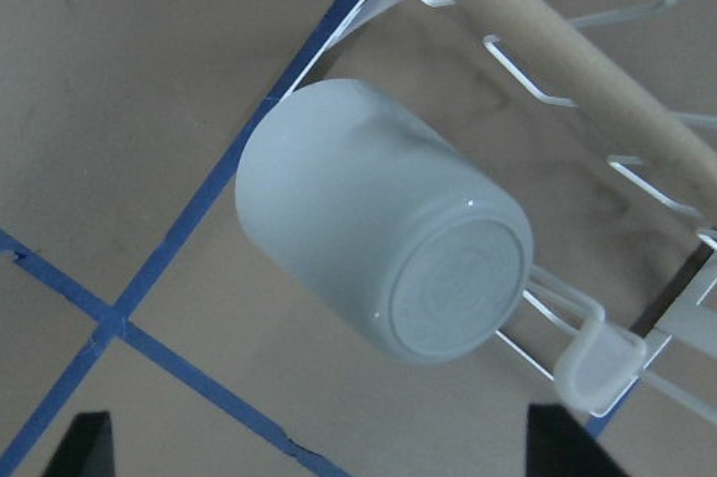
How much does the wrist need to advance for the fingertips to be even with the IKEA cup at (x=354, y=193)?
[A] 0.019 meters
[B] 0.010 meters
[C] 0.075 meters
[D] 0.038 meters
D
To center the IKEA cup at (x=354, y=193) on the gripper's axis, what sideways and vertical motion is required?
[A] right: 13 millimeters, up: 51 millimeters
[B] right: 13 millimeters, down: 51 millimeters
A
